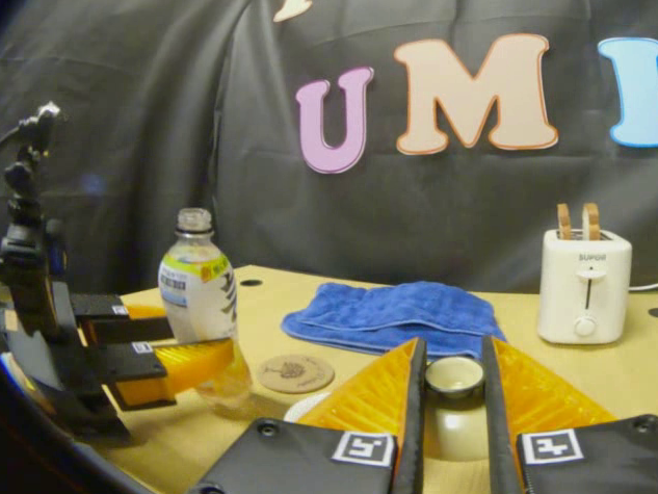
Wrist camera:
Estimate, in the real 3D scene, the distance from the white toaster at column 583, row 299 to the folded blue cloth at column 394, row 314.
(A) 161 millimeters (B) 271 millimeters
B
Estimate how far from the lens the teacup lid at column 456, row 434 is.
(A) 97 millimeters (B) 48 millimeters
A
Which of the folded blue cloth at column 394, row 314 and the white toaster at column 583, row 299 is the camera farther from?
(A) the folded blue cloth (B) the white toaster
A
Estimate depth: the round coaster at column 295, row 372.
(A) 282 millimeters (B) 402 millimeters
B
What's the depth of the point at column 453, row 458 in this frame?
(A) 90 millimeters (B) 152 millimeters
A
Distance of the bottle at column 200, row 299 from the lens?
(A) 432 millimeters (B) 134 millimeters (C) 776 millimeters (D) 241 millimeters
D
What's the z-distance of the point at column 188, row 239 from the camera?
(A) 255 millimeters (B) 126 millimeters (C) 62 millimeters (D) 31 millimeters
A
